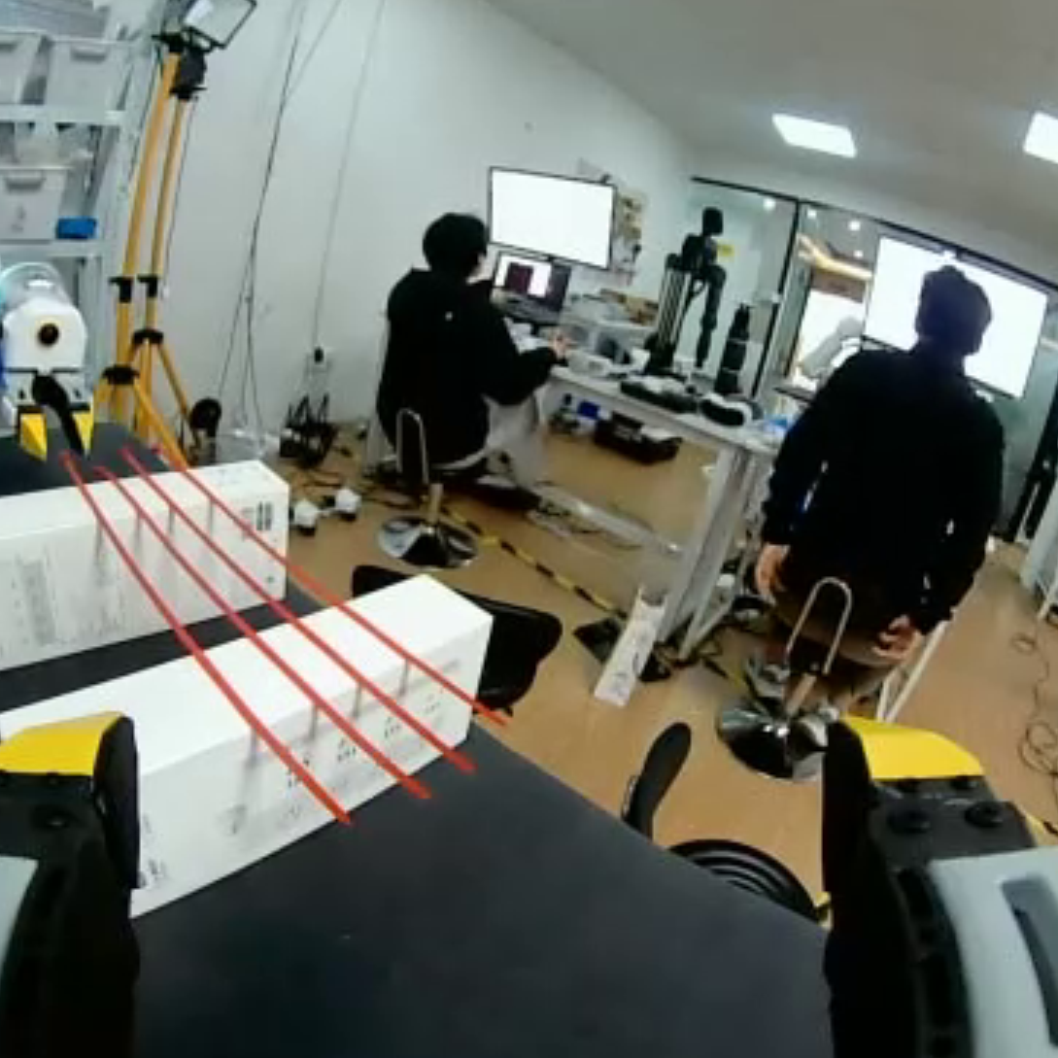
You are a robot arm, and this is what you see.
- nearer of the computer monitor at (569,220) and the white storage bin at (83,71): The white storage bin
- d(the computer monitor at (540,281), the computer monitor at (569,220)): 12.2 inches
